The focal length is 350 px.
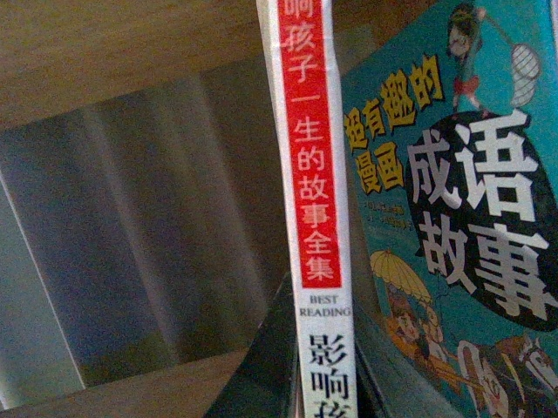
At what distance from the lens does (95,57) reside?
26.0 centimetres

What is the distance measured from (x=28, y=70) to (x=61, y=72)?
0.077 ft

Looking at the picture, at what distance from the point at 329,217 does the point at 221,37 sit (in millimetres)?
270

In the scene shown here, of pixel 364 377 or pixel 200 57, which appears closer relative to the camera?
pixel 364 377

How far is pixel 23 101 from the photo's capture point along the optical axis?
1.018 ft

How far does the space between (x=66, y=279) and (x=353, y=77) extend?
461 mm

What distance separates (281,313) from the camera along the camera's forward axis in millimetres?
81

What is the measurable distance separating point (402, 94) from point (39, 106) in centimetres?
33.8

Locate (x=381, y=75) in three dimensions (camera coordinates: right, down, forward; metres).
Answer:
(0.056, -0.075, 0.188)

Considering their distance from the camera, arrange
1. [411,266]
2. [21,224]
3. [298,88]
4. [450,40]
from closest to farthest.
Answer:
[298,88] < [450,40] < [411,266] < [21,224]

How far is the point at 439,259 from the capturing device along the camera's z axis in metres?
0.183

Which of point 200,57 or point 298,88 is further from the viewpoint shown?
point 200,57

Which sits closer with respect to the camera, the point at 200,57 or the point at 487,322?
the point at 487,322

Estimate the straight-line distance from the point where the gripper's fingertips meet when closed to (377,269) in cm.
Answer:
18.1

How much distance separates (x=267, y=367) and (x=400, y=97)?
156 mm

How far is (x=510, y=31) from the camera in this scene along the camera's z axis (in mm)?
109

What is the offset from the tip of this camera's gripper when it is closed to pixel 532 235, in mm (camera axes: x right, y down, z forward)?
(81, -14, 20)

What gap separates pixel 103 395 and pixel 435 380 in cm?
40.0

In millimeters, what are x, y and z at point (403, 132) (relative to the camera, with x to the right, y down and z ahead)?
(66, -43, 183)

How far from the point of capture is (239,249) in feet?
1.583

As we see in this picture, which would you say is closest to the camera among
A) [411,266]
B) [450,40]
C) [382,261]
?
[450,40]

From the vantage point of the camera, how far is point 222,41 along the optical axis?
292 millimetres

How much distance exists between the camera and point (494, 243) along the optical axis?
5.55 inches

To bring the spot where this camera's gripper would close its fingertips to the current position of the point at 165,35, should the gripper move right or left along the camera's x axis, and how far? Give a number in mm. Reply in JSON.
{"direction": "left", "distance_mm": 92}

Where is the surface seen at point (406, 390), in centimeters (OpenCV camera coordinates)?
(2.3, 3.2, 6.3)

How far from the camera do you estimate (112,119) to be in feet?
1.457

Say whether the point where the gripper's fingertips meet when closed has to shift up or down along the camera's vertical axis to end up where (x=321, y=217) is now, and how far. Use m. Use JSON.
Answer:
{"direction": "up", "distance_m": 0.021}
